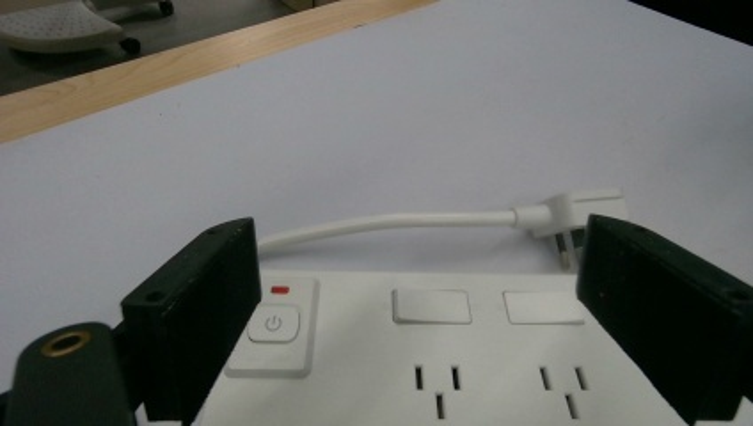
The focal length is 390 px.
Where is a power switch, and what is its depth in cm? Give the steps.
Pixel: (421, 306)
Endpoints: (393, 307), (467, 307)
Apparent size = 467 - 393 = 74 px
Physical size ≈ 2.9 cm
Depth = focal length * physical size / apparent size = 390 * 2.9 / 74 = 15.3 cm
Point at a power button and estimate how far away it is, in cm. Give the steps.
Pixel: (276, 322)
Endpoints: (273, 306), (273, 341)
Apparent size = 341 - 306 = 35 px
Physical size ≈ 1.3 cm
Depth = focal length * physical size / apparent size = 390 * 1.3 / 35 = 14.5 cm
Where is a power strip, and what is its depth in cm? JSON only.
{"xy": [411, 370], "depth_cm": 13.2}
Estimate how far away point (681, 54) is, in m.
0.342
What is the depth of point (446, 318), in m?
0.144
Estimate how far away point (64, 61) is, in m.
1.428
